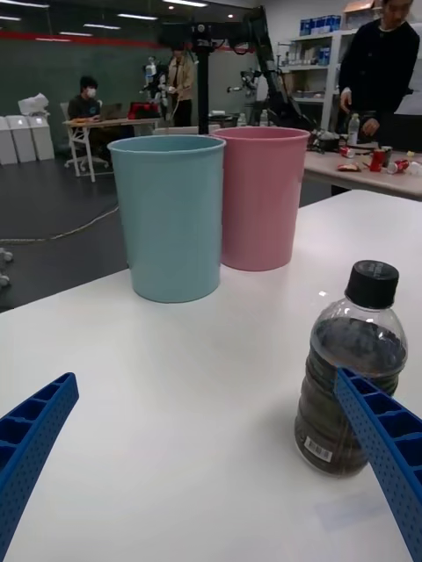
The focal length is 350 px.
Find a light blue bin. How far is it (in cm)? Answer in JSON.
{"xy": [170, 220], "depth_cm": 46.3}
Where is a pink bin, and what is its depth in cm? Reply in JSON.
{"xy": [260, 198], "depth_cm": 54.6}
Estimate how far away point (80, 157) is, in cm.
509.7
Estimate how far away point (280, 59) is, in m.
6.67
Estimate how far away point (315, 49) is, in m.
6.32
